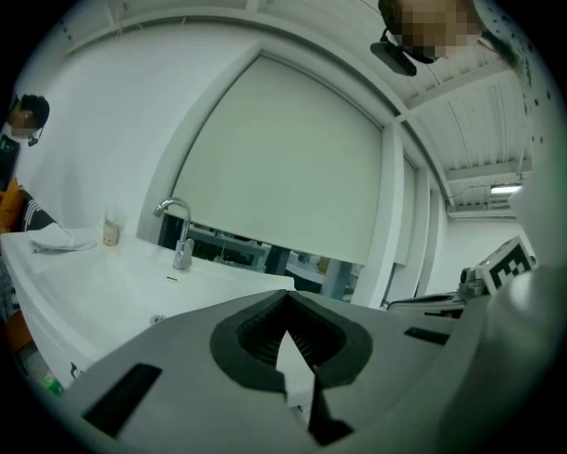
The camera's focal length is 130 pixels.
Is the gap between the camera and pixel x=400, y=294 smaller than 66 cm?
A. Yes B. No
B
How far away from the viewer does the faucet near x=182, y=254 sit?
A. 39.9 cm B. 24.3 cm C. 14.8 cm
A
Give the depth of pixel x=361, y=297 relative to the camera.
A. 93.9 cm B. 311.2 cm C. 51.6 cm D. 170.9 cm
A
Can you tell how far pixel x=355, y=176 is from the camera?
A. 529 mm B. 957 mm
B
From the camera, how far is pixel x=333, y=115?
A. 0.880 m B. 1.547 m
A
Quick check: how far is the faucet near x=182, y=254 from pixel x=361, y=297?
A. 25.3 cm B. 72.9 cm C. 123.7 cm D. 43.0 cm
C
